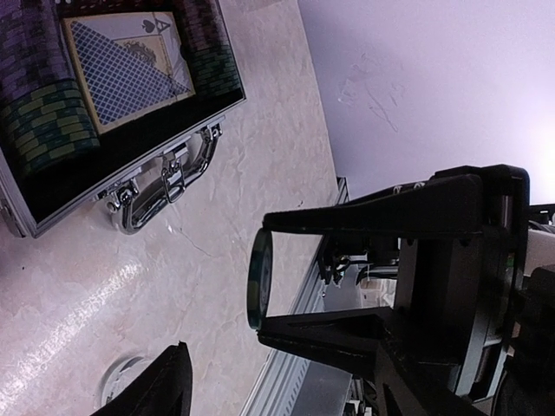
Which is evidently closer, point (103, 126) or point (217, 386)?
point (103, 126)

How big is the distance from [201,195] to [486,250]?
0.206m

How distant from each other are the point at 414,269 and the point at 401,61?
593 mm

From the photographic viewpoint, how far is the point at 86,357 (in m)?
0.132

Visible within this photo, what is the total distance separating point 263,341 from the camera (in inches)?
4.21

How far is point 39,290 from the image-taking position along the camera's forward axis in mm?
114

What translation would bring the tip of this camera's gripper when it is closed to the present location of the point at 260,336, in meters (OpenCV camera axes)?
(-0.008, -0.003, 0.013)

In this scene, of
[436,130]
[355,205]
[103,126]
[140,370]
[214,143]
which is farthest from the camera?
[436,130]

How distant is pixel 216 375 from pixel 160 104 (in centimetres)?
22.3

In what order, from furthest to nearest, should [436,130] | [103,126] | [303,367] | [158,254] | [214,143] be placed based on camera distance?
[436,130], [303,367], [214,143], [158,254], [103,126]

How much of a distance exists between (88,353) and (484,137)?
763 millimetres

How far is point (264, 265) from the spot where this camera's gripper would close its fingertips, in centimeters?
3.3

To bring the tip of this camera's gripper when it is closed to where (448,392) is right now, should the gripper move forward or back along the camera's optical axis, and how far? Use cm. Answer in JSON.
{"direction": "back", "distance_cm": 3.7}

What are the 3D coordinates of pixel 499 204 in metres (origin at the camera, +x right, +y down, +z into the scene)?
(0.083, -0.001, 0.095)

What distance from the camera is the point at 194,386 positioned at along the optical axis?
0.212 m

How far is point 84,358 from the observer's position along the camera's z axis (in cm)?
13.1

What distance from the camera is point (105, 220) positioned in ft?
0.517

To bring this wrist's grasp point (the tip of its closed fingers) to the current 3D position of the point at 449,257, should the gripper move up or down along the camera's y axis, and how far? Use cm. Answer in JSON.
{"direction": "up", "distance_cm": 3.1}

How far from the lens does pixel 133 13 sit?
0.142 metres

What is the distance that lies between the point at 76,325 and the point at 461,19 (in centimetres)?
75.6

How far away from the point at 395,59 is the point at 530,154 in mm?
397

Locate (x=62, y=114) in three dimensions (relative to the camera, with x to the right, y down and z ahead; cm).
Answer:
(-8.2, -3.6, 9.3)

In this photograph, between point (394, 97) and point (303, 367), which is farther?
point (394, 97)

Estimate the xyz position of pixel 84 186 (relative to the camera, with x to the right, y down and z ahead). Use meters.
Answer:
(-0.084, -0.009, 0.114)

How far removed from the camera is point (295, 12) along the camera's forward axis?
49.9 cm

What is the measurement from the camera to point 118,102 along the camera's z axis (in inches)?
5.45

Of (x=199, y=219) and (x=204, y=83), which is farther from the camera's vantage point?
(x=199, y=219)
